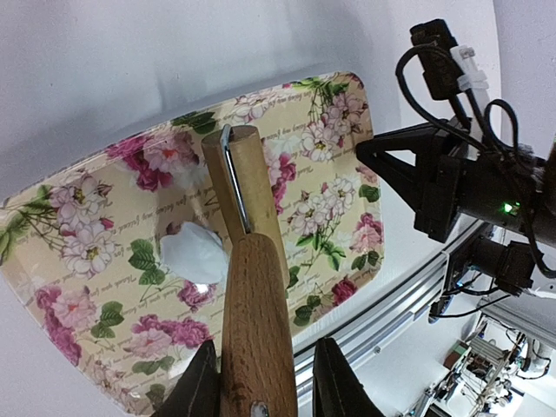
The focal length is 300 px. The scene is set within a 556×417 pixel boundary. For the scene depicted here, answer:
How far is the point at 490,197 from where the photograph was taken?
162 mm

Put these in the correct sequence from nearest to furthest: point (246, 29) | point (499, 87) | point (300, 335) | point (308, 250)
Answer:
point (246, 29) < point (308, 250) < point (300, 335) < point (499, 87)

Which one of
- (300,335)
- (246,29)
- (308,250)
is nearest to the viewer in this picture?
(246,29)

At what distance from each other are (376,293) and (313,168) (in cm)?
20.3

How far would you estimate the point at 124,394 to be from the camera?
0.195 metres

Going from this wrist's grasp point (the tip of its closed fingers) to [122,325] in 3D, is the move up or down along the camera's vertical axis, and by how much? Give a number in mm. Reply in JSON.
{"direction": "down", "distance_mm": 37}

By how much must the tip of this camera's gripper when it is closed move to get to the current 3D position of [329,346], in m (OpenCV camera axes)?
(0.019, -0.006, -0.007)

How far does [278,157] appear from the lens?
21.6cm

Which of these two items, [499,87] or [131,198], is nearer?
[131,198]

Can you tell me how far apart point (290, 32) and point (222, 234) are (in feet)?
0.519

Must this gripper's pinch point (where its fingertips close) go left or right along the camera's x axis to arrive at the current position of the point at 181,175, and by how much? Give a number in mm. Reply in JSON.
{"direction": "left", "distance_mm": 57}

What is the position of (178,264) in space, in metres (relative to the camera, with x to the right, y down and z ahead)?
(-0.061, 0.040, 0.185)

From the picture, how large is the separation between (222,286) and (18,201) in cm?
15.6

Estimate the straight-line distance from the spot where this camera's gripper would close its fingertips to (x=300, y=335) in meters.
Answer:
0.218

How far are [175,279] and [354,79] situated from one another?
0.215 meters

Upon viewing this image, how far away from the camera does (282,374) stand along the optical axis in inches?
3.00

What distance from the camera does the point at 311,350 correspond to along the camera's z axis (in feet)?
0.977

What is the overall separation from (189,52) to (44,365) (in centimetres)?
25.7

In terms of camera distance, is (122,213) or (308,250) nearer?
(122,213)

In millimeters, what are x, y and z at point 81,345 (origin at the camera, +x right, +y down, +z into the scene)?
(-139, 104, 169)

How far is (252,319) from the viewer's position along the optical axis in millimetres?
94

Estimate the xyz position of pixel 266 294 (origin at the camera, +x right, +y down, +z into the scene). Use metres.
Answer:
(-0.002, 0.033, 0.105)

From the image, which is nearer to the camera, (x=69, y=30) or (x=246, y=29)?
(x=69, y=30)

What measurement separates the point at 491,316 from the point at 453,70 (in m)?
0.749

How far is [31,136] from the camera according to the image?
0.132m

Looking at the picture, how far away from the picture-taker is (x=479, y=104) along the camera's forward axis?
0.148 m

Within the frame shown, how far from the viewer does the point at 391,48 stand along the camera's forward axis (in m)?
0.252
